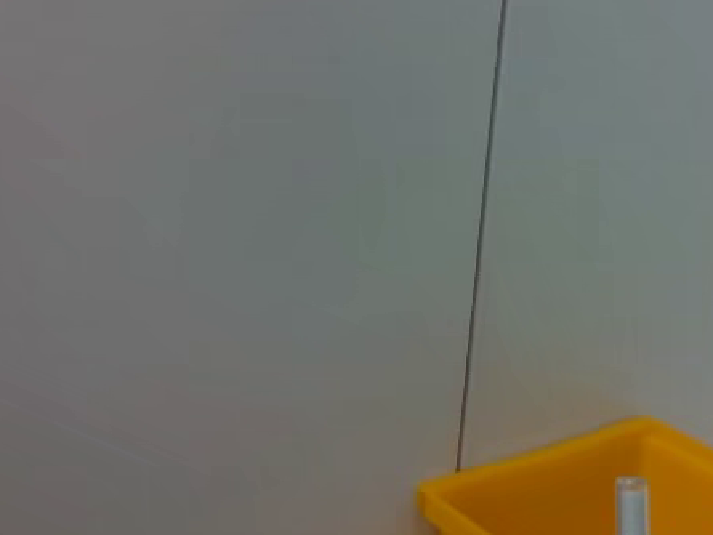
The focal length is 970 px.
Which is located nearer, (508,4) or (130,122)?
(130,122)

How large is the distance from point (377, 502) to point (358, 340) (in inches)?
2.76

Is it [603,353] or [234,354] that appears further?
[603,353]

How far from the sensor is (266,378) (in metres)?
0.334

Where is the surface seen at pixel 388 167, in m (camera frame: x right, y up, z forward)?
(0.011, 0.035, 0.338)

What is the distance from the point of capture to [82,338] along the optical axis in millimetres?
293

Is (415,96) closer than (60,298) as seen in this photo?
No

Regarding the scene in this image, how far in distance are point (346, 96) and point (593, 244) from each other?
146 mm

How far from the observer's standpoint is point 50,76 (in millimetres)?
267

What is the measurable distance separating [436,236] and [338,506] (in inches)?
4.24

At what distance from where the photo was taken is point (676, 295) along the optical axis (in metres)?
0.459

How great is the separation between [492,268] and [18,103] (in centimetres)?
19.0

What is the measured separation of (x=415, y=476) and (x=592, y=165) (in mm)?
145

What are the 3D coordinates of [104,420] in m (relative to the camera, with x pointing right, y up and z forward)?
(-0.077, -0.047, 0.305)

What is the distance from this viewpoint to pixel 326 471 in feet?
1.182

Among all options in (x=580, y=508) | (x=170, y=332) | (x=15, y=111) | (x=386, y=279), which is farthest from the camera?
(x=580, y=508)

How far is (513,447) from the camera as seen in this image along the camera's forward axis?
1.371 feet

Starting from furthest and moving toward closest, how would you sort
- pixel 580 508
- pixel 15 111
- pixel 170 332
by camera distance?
pixel 580 508 → pixel 170 332 → pixel 15 111

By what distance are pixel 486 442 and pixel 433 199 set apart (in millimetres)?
114

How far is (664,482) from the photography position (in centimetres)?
44.7

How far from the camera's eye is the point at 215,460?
1.089ft

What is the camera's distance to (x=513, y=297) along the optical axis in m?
0.393

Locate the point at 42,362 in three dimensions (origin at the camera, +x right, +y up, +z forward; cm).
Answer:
(-9.1, -2.8, 28.9)
